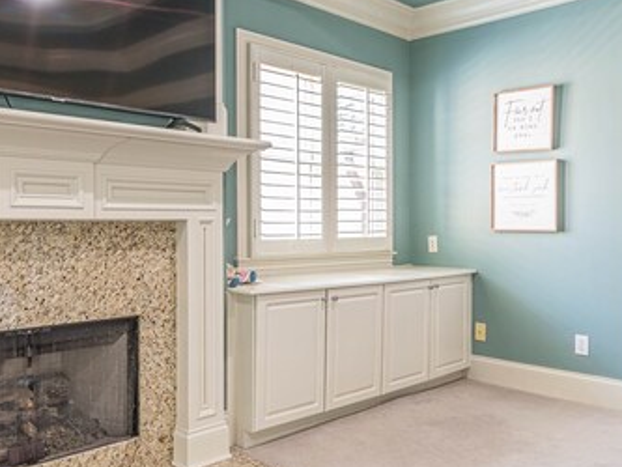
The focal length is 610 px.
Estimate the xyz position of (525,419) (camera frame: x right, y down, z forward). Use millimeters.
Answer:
(1268, 1097, 3588)

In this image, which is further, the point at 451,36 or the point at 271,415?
the point at 451,36

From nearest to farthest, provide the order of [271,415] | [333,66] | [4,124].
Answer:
[4,124] < [271,415] < [333,66]

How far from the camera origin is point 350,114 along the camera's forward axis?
13.8ft

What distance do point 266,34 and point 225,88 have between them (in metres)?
0.51

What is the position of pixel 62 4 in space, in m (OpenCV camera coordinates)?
(-0.97, -0.89, 2.36)

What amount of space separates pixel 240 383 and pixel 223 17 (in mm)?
1935

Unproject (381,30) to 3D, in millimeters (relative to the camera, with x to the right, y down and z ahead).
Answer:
(525, -1500, 4486)

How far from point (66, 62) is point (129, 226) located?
2.46 feet

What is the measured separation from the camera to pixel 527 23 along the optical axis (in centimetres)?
414

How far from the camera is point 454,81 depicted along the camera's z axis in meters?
4.52

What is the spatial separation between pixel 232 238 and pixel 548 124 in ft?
7.35

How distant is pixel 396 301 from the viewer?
384 centimetres

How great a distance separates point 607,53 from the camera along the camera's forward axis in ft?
12.4

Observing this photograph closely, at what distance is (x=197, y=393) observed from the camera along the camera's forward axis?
9.36ft

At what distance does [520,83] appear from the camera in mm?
4188

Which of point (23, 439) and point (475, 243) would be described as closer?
point (23, 439)

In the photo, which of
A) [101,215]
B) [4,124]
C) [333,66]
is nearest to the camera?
[4,124]

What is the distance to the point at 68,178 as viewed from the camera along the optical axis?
2.38 metres

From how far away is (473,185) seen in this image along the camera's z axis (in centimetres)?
443

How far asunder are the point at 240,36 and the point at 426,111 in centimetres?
178

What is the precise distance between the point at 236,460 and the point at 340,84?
2503 millimetres

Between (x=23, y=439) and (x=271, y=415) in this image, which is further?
(x=271, y=415)
